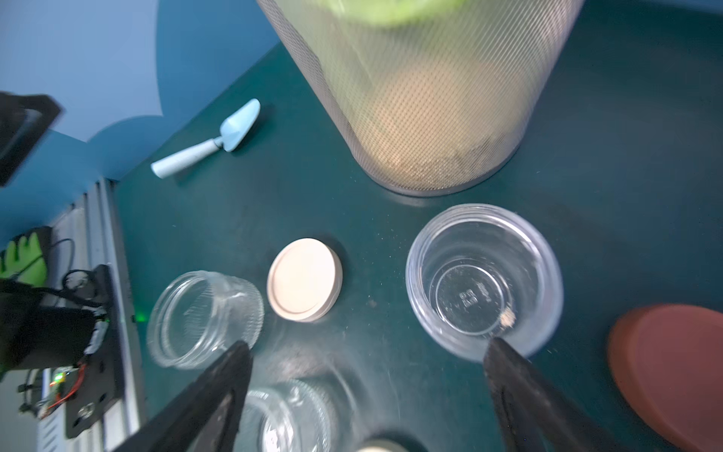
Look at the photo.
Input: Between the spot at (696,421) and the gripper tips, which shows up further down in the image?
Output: the spot at (696,421)
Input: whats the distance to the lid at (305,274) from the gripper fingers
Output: 19.0 centimeters
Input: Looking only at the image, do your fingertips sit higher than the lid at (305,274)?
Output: no
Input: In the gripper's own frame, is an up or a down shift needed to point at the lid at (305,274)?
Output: down
